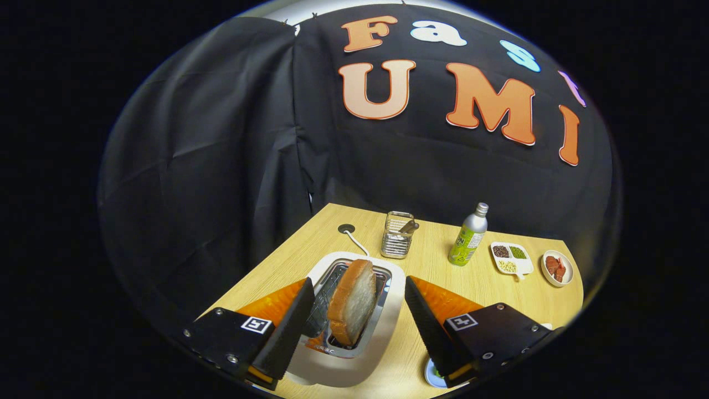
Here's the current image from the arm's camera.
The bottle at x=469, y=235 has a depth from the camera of 36.5 cm.
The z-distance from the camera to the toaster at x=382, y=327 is 14.2 cm.
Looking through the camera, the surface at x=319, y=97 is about 69.6 cm away.
